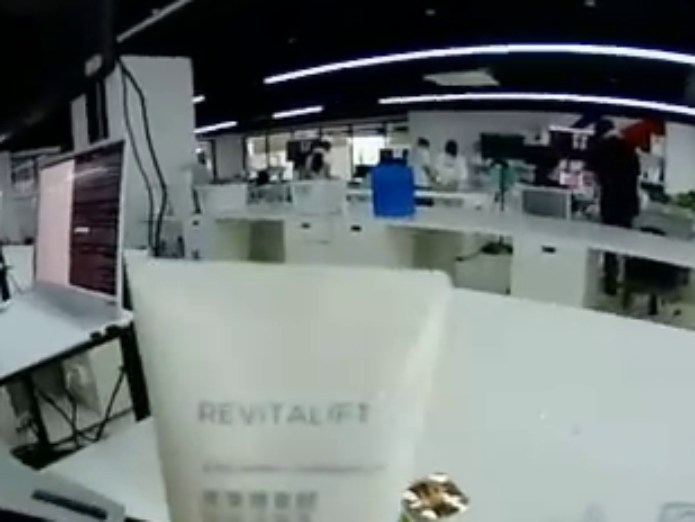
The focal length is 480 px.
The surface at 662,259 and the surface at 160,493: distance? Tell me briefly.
Estimated: 2.32 meters.

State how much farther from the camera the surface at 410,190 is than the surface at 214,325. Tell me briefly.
By about 2.97 meters.

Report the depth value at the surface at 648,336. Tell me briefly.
I'd estimate 0.85 meters.

